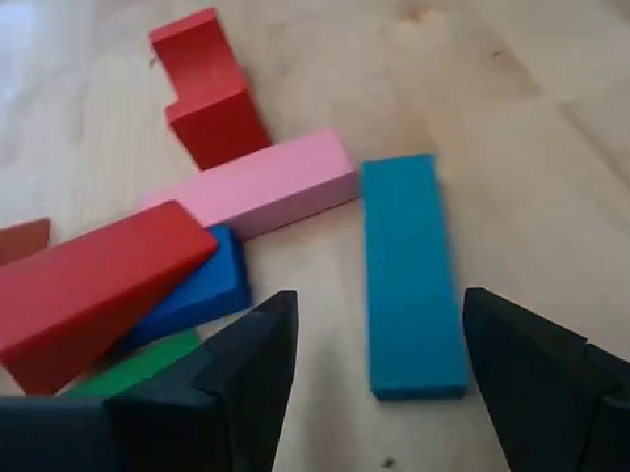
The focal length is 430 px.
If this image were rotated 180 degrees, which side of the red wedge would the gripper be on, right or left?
left

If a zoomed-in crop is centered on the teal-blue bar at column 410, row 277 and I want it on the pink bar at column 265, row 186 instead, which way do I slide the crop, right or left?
left

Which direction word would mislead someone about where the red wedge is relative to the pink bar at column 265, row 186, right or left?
right

